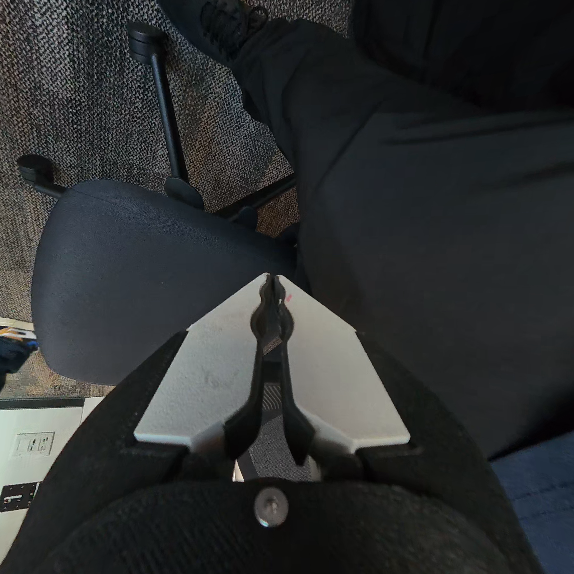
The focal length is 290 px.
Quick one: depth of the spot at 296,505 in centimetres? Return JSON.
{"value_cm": 4.8}
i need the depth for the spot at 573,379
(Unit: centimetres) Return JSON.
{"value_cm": 13.9}
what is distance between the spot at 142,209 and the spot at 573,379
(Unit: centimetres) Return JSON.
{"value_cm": 38.2}
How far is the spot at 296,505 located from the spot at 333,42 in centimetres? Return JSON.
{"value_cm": 47.9}
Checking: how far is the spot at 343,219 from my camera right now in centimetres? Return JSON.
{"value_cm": 22.1}
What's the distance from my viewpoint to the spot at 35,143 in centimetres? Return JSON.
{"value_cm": 65.4}
